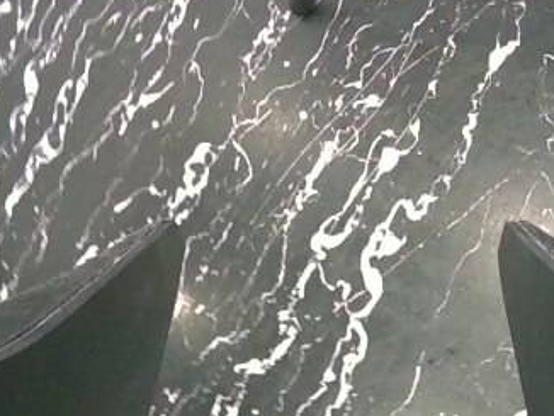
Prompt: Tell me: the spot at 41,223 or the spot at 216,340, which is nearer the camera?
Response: The spot at 216,340.

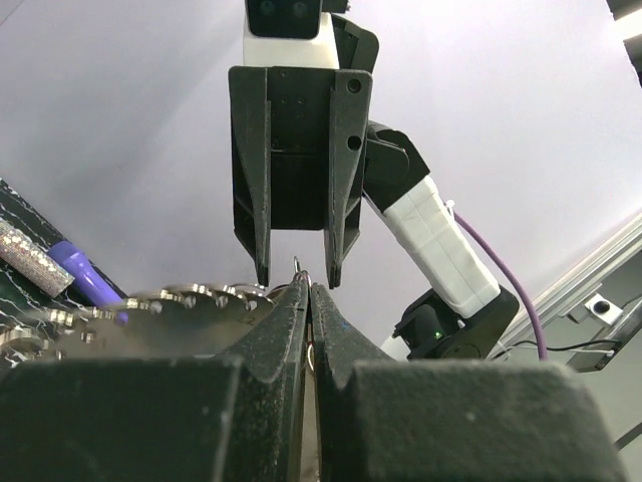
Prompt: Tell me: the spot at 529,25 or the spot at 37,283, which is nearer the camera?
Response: The spot at 37,283.

